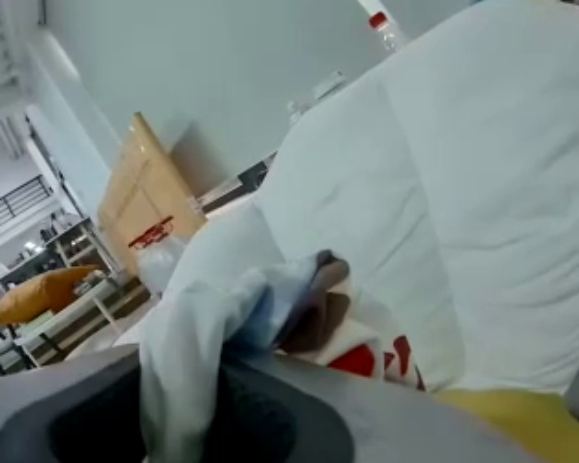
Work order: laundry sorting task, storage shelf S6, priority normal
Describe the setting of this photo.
An indoor room with a white padded sofa or cushion

I'm checking: point column 142, row 48 further than 200 centimetres from the camera?
no

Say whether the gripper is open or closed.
Closed on the fabric

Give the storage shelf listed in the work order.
Shelf S6

What's the depth of point column 423, row 241 in this frame in centimetres?
Point column 423, row 241 sits about 30.7 centimetres away.

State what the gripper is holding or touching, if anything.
The gripper is holding a bunched-up piece of light-coloured fabric.

The white cloth at column 199, row 338: less than 5 centimetres from camera?
no

Between the white cloth at column 199, row 338 and point column 186, row 70, how far is it in centimetres?
About 128.2 centimetres apart.

